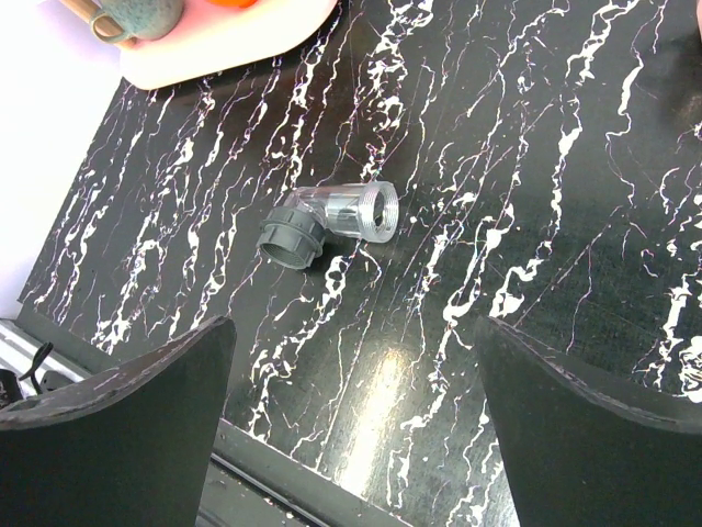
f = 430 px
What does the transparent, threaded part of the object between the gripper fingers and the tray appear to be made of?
It appears to be made of clear plastic.
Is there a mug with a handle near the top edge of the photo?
Yes, a mug with a handle is partly visible near the top edge.
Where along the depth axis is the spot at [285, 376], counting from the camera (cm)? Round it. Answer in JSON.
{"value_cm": 43}
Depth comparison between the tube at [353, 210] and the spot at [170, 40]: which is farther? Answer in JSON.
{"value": "spot at [170, 40]"}
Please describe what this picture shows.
The picture shows an angled fitting with a clear part and a grey part lying on a black surface with white veins, with two dark gripper fingers in the foreground and part of a pink tray and a mug at the top.
